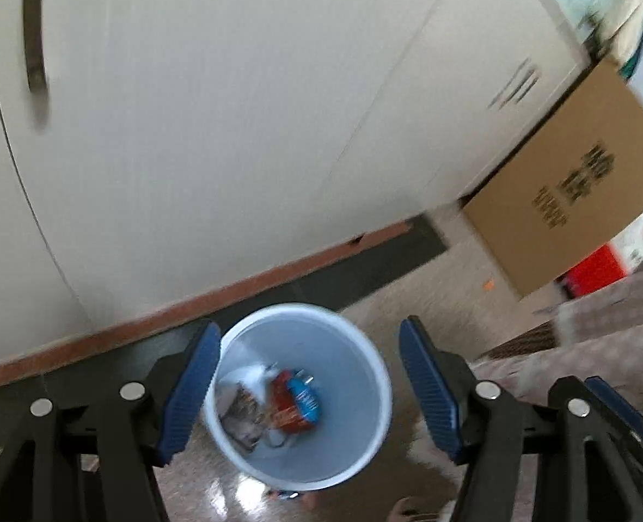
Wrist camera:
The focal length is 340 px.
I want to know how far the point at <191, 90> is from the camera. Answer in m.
Approximately 0.226 m.

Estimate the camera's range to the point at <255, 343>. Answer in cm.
Approximately 49.5 cm.

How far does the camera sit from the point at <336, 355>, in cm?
Approximately 51.1 cm.

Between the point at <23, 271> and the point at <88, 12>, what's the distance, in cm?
Approximately 29.1 cm.

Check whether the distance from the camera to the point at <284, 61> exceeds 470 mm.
No.

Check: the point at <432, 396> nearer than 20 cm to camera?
Yes.

